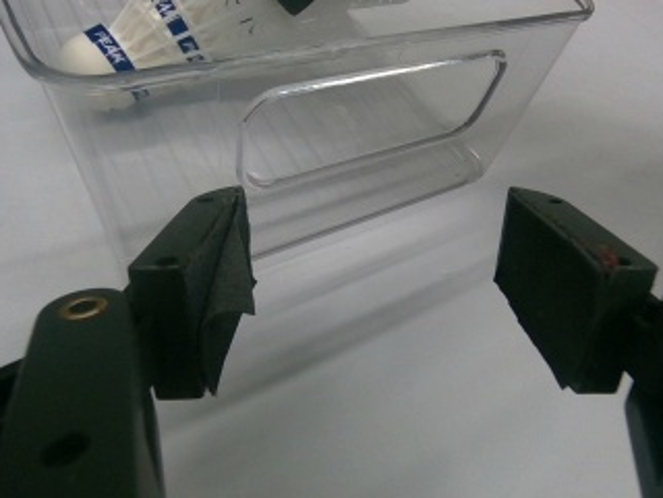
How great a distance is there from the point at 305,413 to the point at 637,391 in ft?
0.285

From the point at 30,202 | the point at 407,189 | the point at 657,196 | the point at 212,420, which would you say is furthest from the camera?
the point at 657,196

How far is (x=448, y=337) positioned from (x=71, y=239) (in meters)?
0.130

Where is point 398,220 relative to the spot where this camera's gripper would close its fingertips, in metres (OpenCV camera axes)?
(0.017, -0.007, 0.072)

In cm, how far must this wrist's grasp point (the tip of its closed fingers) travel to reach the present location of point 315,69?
3.8

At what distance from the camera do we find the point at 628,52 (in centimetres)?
30.3

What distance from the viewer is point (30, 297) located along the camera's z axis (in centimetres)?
13.8

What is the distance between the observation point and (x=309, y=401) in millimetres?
134

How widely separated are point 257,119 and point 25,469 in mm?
167

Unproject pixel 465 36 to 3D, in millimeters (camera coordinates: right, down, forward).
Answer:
(35, -56, 116)

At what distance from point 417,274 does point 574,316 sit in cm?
8.6

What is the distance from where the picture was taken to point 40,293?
5.46 inches

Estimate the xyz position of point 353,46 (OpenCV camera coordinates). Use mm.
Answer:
(5, -45, 100)

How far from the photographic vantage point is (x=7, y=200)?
15.5cm

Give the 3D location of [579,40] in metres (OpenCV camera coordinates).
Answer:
(0.171, -0.144, 0.299)

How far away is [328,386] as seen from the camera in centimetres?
13.8

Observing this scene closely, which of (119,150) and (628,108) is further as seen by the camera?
(628,108)

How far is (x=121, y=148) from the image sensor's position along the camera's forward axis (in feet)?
0.571

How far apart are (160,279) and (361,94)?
0.173m

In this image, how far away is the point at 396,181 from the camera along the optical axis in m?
0.190

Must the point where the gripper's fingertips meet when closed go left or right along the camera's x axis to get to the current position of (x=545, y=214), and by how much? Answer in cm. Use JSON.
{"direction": "right", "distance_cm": 3.5}

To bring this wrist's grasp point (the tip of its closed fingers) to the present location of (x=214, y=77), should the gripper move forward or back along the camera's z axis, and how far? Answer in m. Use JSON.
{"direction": "back", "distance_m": 0.019}

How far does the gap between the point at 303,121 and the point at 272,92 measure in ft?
0.346

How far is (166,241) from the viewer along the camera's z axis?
0.264 ft

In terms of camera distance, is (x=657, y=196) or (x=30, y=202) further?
(x=657, y=196)

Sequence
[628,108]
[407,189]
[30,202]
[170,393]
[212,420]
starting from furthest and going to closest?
[628,108], [407,189], [30,202], [212,420], [170,393]

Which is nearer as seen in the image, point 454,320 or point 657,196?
point 454,320
